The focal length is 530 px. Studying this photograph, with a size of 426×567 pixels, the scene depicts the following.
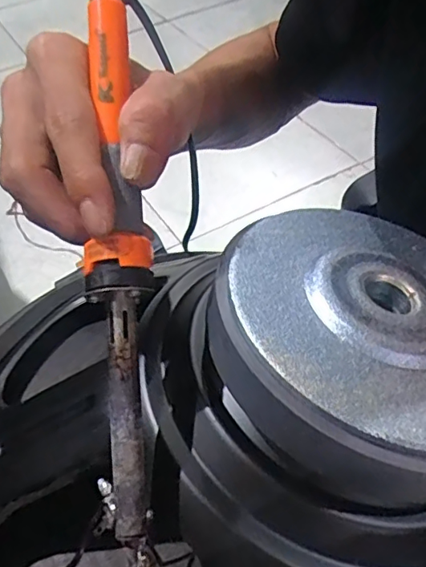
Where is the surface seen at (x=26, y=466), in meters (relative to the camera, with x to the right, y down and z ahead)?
(-0.081, 0.080, 0.234)

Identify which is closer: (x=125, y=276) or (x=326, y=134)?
(x=125, y=276)

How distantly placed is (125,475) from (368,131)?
3.065 feet

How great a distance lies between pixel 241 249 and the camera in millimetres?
223

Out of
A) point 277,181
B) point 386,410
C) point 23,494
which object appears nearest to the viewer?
point 386,410

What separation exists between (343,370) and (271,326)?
2.9cm

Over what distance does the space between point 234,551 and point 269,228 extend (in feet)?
0.42

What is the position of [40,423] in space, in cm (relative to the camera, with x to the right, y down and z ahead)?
(-7.8, 6.4, 24.4)

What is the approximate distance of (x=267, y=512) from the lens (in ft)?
0.64

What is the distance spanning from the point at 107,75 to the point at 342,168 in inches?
33.56

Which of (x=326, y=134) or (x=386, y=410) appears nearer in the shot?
(x=386, y=410)

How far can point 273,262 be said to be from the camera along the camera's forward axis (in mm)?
222

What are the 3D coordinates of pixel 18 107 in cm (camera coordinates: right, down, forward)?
(-7.9, -7.2, 21.4)

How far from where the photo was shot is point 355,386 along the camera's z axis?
18.3 cm

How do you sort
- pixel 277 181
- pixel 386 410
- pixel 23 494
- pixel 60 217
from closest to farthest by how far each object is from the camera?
pixel 386 410 < pixel 60 217 < pixel 23 494 < pixel 277 181

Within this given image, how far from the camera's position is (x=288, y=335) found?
19.3 cm

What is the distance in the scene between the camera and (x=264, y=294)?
8.13 inches

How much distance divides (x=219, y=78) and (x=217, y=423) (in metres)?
0.25

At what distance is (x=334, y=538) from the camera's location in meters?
0.19

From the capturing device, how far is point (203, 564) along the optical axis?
0.624 feet

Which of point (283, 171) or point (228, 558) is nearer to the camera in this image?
point (228, 558)

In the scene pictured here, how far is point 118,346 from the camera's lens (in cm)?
19.1

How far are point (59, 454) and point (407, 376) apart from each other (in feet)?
0.48
